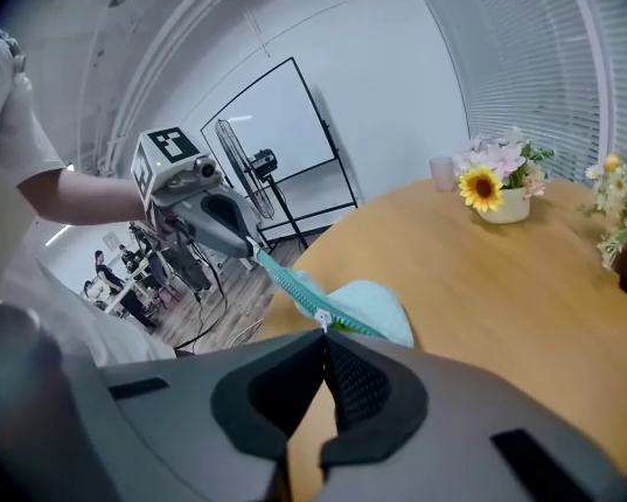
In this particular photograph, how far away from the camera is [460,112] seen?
3.120 feet

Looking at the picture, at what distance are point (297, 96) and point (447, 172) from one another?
1.39 meters

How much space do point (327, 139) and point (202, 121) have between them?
1.78m

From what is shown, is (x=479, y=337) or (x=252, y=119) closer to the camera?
(x=479, y=337)

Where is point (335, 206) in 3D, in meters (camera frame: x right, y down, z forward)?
(0.247, -0.510, 1.950)

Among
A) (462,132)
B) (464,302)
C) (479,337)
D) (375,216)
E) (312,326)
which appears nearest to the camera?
(479,337)

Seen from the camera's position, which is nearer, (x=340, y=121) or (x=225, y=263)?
(x=340, y=121)

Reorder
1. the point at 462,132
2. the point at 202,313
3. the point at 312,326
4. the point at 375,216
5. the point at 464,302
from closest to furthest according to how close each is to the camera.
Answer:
the point at 464,302 < the point at 312,326 < the point at 375,216 < the point at 462,132 < the point at 202,313

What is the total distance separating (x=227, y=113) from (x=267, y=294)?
6.194ft

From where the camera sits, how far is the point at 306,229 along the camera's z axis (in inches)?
94.37

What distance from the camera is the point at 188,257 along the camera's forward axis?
2.28 metres

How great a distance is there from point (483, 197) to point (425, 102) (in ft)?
5.03

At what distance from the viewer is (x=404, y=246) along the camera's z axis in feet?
1.21

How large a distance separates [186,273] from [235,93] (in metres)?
2.37

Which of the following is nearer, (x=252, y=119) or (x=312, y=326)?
(x=312, y=326)

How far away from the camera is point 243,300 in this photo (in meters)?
1.92

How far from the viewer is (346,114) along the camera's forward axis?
1372mm

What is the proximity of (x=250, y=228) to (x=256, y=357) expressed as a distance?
0.576ft

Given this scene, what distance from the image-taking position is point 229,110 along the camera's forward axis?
1.37 meters

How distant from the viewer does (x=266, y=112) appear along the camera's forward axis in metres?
1.32

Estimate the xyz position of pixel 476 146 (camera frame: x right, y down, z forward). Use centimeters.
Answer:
(35.0, -22.6, 25.6)

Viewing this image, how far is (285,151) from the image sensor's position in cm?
151.0

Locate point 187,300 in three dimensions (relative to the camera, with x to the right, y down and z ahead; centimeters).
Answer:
(-212.2, 83.6, 261.9)
